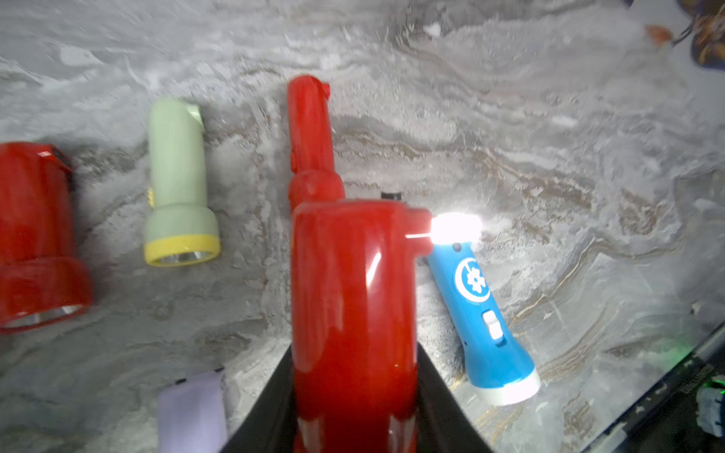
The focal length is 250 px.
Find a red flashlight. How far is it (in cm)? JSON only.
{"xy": [354, 313], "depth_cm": 6.2}
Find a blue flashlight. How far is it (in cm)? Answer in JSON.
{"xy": [480, 313], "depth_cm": 18.7}
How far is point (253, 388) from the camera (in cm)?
18.8
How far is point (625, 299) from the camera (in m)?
0.244
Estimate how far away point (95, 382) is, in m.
0.177
